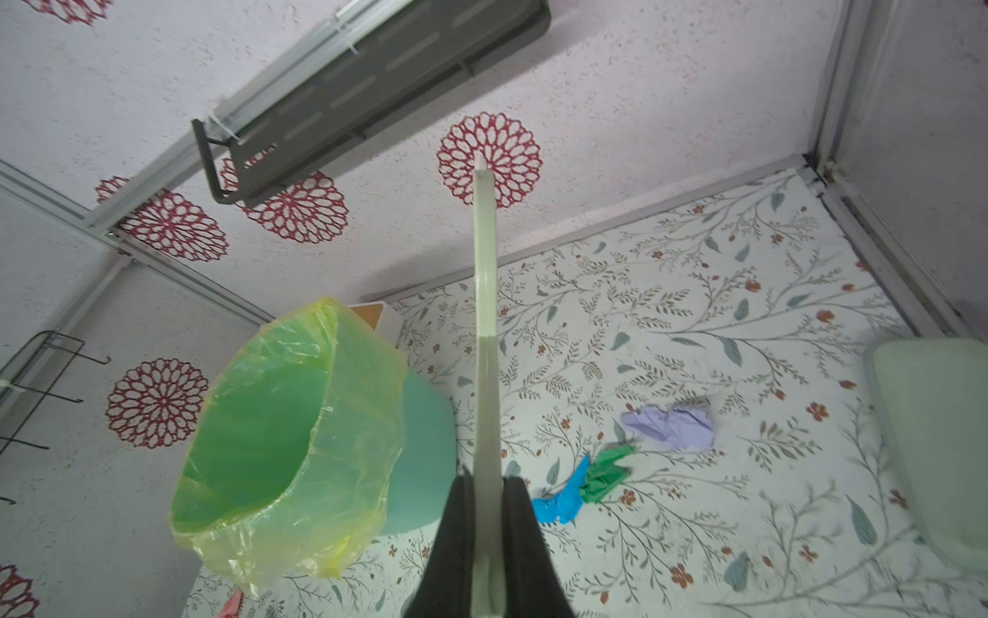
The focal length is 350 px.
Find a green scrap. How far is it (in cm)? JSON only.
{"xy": [605, 475], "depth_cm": 41.0}
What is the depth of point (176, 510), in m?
0.348
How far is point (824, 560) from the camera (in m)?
0.301
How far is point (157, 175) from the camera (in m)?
0.561
